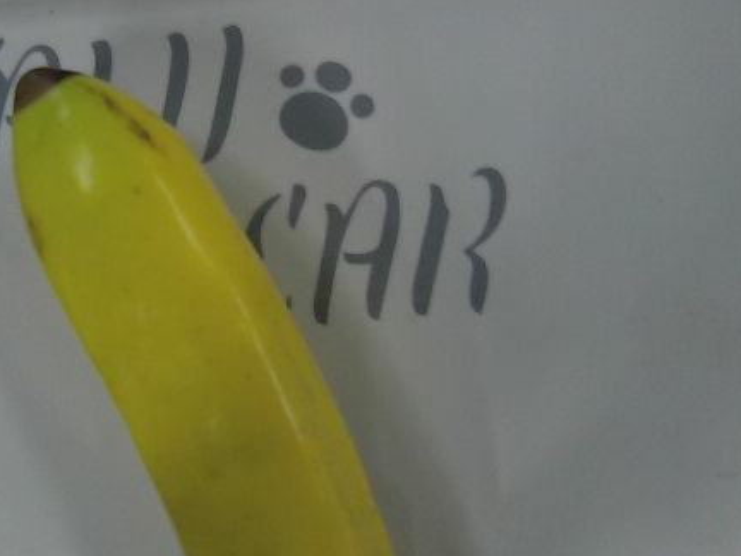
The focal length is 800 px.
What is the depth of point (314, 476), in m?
0.131
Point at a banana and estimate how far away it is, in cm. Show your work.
Position in the image: (186, 326)
Endpoints: (111, 393), (287, 309)
Size in the image = √((287 - 111)² + (393 - 309)²) = 195 px
Real size ≈ 3.5 cm
Distance = focal length × real size / size in the image = 800 × 3.5 / 195 = 14.4 cm
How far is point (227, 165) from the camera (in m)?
0.168
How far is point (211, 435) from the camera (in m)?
0.135
